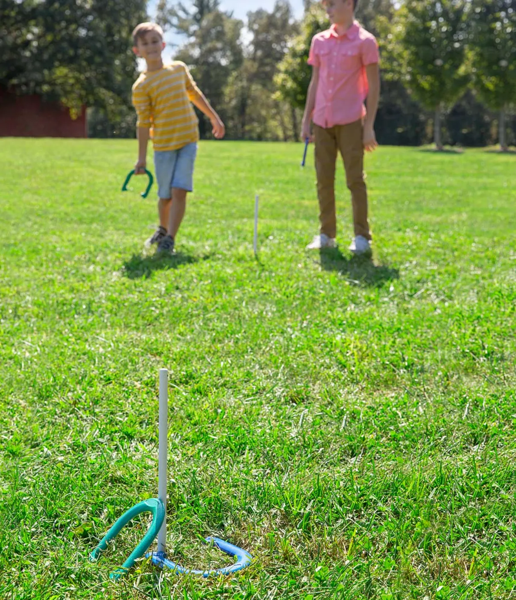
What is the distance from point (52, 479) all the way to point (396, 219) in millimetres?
7203

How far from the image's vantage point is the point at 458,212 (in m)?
9.98

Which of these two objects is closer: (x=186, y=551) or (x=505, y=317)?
(x=186, y=551)

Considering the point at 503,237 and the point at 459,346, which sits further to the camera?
the point at 503,237

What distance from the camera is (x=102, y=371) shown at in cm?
352

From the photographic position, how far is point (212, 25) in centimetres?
5028

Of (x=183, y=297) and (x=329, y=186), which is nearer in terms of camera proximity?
(x=183, y=297)

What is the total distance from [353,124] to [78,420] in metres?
4.23

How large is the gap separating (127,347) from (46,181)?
32.7ft

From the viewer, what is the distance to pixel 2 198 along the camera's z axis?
10.5 metres

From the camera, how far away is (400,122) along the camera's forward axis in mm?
42406

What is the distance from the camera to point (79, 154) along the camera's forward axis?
19.8m

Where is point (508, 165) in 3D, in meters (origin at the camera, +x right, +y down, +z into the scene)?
(7.77, -4.18, 20.91)

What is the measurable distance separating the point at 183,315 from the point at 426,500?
245cm

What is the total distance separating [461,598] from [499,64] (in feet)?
105

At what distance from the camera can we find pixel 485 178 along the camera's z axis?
637 inches

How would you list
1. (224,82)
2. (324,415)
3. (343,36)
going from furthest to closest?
(224,82)
(343,36)
(324,415)

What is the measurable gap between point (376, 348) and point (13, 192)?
9110 millimetres

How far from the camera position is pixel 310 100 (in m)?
6.57

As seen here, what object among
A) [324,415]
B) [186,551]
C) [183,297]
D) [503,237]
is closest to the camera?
[186,551]

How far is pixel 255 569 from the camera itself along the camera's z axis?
82.4 inches

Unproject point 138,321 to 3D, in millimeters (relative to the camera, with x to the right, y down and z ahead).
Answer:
(-780, 138, 4406)

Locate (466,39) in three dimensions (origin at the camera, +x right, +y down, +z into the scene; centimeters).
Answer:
(968, -1209, 3128)
